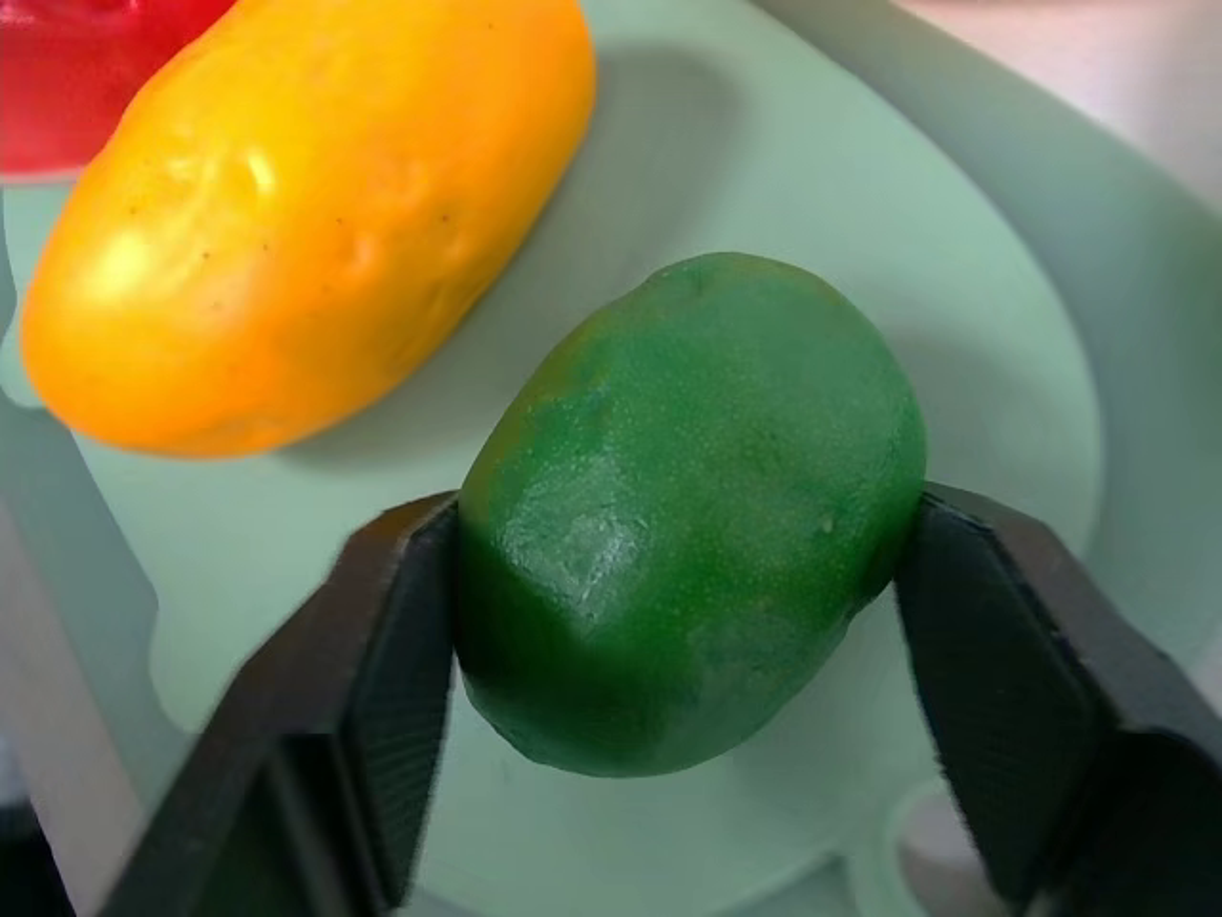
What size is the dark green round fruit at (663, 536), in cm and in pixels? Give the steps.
True size ≈ 6.6 cm
Edge pixels: (505, 736), (849, 302)
Size in pixels = sqrt((849 - 505)^2 + (736 - 302)^2) = 554 px
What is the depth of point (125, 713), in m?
0.153
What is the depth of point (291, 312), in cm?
10.3
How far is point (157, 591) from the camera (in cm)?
15.7
